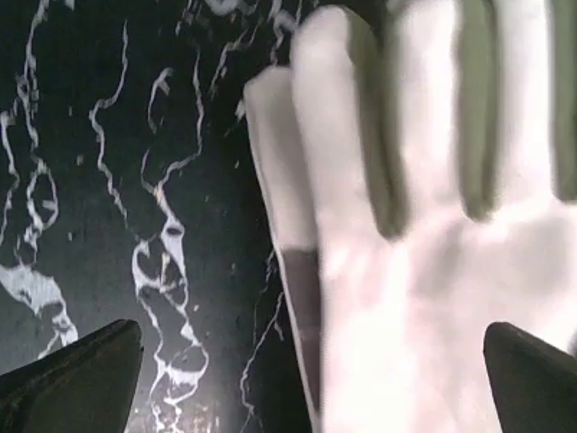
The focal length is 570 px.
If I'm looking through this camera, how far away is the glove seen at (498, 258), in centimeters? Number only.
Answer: 20.6
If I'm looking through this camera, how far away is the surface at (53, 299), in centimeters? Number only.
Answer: 24.0
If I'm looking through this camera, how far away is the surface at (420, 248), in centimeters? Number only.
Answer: 21.3
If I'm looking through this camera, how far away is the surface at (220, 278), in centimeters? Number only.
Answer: 27.3
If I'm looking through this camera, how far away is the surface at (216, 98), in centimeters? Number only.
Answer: 26.8
